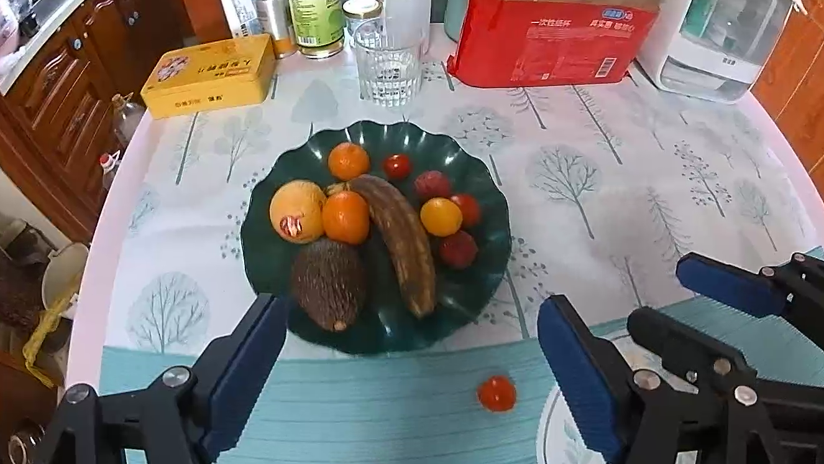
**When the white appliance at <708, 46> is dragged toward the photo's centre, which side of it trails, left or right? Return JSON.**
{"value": "right"}

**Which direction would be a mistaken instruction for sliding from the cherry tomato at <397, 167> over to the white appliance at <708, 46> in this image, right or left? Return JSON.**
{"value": "left"}

